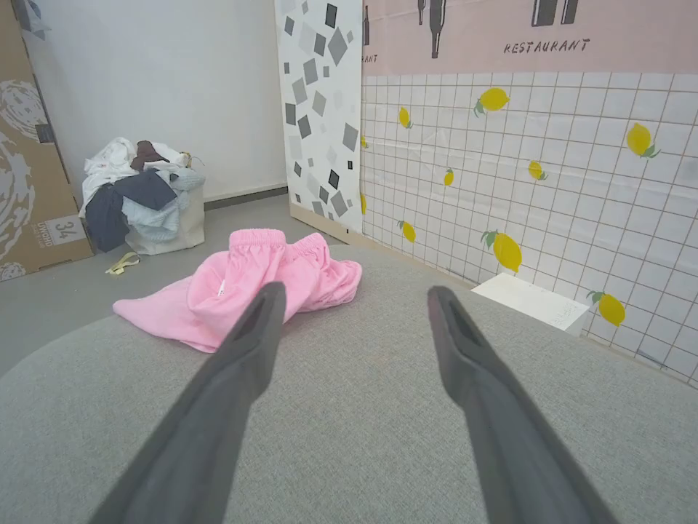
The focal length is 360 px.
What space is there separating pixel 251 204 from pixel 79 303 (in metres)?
1.039

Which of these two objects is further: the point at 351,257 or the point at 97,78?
the point at 97,78

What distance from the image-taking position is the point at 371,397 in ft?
0.977

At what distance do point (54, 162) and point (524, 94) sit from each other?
1.558 metres

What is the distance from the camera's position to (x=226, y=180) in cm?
192.9

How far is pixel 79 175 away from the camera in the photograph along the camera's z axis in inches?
59.29

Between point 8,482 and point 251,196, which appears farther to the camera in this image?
point 251,196

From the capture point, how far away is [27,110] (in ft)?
3.899

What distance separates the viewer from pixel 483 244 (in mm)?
982

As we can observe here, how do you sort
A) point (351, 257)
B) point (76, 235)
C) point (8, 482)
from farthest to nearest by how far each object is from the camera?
point (76, 235), point (351, 257), point (8, 482)

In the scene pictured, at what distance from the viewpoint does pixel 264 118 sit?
193.2 cm

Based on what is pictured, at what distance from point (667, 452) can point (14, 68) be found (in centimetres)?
178.8

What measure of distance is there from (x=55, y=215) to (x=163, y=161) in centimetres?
48.0

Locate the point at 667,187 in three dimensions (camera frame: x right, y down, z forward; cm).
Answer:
(57.8, -13.5, 64.0)

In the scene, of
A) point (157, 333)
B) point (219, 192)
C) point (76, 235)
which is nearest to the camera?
point (157, 333)

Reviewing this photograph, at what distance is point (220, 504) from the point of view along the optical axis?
0.066m

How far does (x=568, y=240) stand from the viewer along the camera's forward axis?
804 mm

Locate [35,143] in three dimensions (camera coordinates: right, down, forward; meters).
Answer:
(-1.119, -0.423, 1.231)

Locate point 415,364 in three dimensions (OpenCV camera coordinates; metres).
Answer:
(0.062, 0.094, 0.333)

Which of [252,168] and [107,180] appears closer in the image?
[107,180]

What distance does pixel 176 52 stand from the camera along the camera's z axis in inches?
61.77

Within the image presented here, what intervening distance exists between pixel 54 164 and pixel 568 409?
1681 mm

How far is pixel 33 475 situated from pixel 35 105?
4.807 ft
